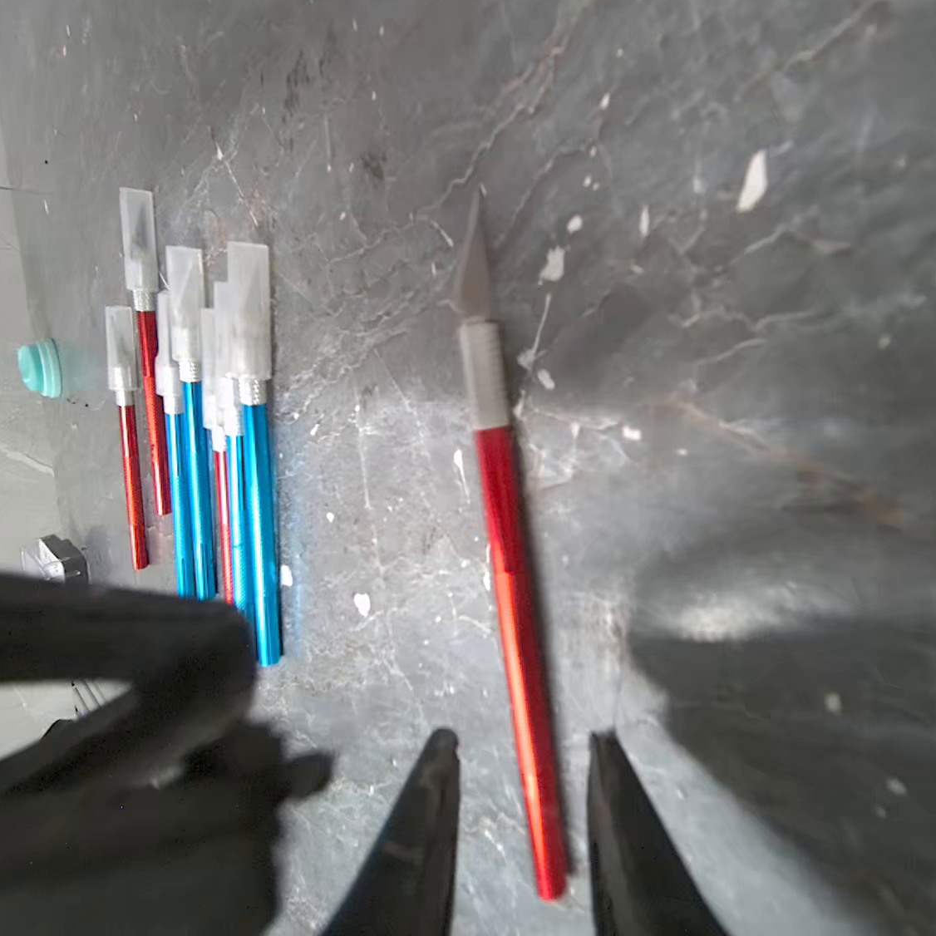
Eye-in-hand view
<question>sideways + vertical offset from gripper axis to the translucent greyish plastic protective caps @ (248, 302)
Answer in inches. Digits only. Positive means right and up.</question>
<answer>-3.5, +1.8</answer>
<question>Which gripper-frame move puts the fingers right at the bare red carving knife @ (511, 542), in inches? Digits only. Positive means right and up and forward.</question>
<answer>-0.2, +0.6, +1.4</answer>
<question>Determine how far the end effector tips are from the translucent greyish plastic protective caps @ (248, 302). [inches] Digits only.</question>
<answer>5.9</answer>
